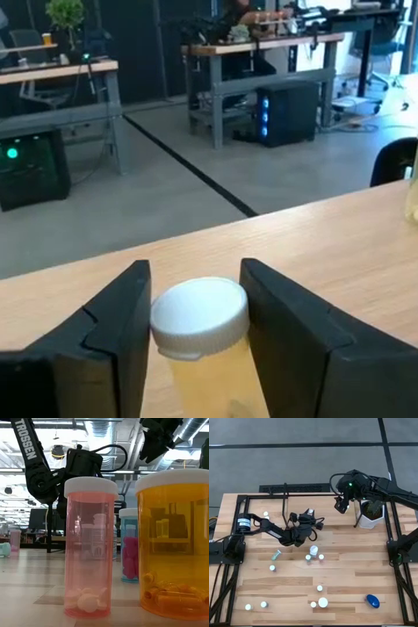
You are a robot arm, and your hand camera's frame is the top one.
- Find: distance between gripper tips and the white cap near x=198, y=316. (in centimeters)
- Around 1.8 cm, I'd say.
